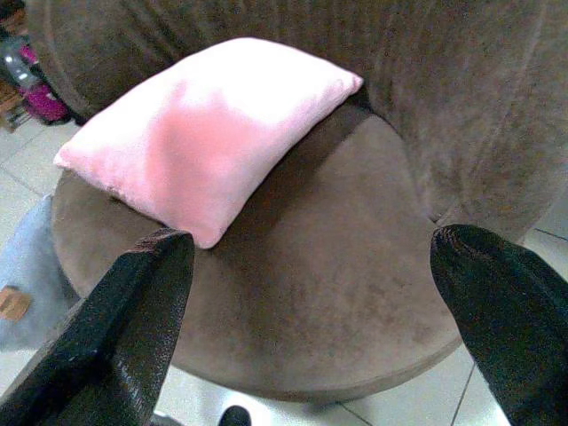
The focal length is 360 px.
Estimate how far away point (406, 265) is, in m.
0.431
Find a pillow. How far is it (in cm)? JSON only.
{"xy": [205, 133], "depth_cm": 45.8}
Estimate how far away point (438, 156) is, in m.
0.403
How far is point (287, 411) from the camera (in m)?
0.722
